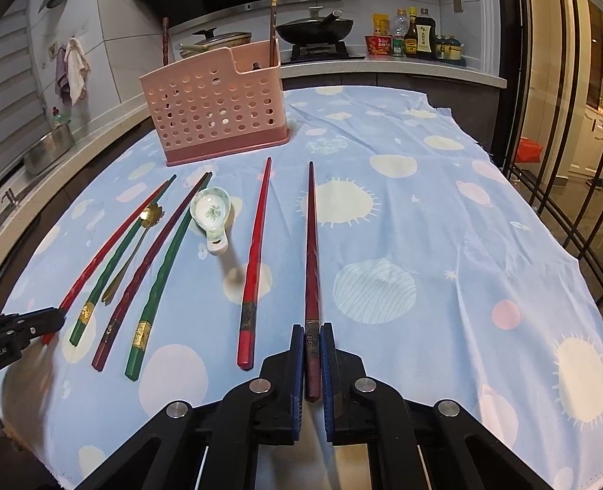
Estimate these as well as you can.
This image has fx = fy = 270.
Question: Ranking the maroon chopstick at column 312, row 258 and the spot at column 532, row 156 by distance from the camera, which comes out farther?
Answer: the spot at column 532, row 156

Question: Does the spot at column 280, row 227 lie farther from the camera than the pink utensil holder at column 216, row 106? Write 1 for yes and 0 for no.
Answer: 0

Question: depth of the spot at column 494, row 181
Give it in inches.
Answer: 9.2 in

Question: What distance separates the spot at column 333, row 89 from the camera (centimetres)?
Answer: 53.8 cm

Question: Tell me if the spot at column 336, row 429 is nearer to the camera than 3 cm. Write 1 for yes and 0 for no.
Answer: 0

